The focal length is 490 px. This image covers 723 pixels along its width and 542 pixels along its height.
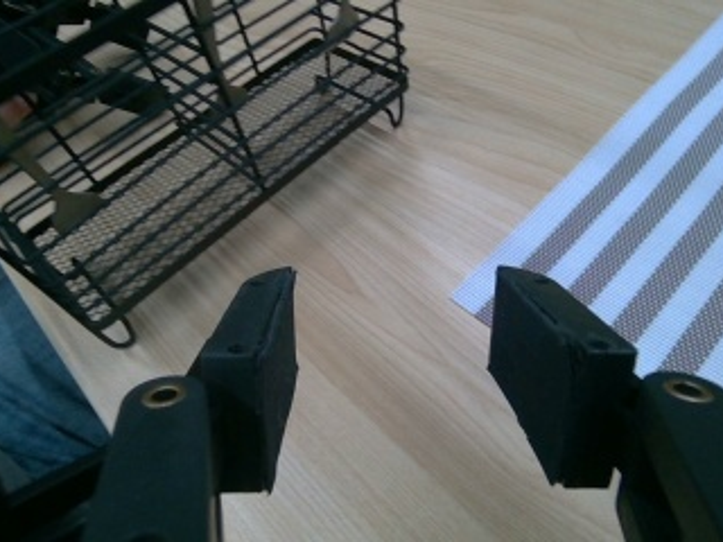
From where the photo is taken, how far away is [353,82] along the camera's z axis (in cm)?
31.9

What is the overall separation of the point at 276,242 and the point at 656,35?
26.6 centimetres

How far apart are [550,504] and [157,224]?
23.4cm

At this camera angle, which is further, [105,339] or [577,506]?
[105,339]

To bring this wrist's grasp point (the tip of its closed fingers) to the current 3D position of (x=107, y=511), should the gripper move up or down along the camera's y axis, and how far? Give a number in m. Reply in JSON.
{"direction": "down", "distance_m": 0.018}

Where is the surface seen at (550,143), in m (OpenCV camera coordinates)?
(0.102, -0.069, 0.267)

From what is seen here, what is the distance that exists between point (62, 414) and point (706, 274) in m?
0.344

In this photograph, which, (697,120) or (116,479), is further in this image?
(697,120)

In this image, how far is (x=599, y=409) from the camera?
7.2cm

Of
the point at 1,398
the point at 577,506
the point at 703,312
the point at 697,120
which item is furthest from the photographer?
the point at 1,398

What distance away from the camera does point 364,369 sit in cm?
20.9

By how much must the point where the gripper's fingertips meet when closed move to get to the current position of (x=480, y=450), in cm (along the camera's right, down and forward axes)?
(3.7, 6.1, 7.2)

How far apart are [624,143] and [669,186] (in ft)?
0.113

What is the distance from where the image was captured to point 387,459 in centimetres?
18.7

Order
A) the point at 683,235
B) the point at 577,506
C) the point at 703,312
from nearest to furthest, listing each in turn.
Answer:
1. the point at 577,506
2. the point at 703,312
3. the point at 683,235

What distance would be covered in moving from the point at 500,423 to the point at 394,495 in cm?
4.9

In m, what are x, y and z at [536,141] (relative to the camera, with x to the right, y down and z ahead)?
(0.095, -0.071, 0.269)

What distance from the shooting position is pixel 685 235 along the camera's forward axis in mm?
223

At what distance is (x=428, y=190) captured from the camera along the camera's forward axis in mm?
260

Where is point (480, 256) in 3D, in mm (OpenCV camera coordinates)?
(56, -7, 233)

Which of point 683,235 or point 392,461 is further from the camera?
point 683,235

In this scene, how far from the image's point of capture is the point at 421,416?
0.195m

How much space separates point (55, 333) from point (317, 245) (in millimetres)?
139

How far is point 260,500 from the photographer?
0.186 meters

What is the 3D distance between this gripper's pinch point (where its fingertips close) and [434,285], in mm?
118

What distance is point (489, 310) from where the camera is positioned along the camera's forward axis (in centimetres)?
21.6

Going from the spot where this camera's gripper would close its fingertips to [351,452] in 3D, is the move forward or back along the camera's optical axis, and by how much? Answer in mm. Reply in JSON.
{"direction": "forward", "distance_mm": 78}
